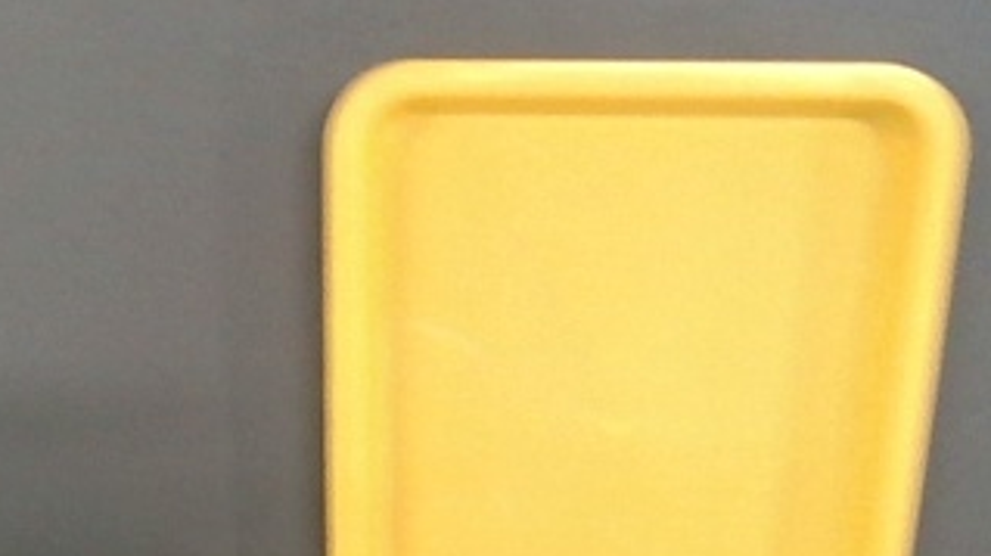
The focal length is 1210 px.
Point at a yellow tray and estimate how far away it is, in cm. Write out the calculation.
Position in the image: (641, 420)
Edge pixels: (325, 414), (934, 420)
Size in the image = √((934 − 325)² + (420 − 414)²) = 609 px
Physical size ≈ 27.2 cm
Depth = focal length × physical size ÷ size in the image = 1210 × 27.2 ÷ 609 = 54.0 cm
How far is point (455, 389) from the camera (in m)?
0.565
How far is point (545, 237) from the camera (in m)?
0.543
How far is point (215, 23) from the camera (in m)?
0.528
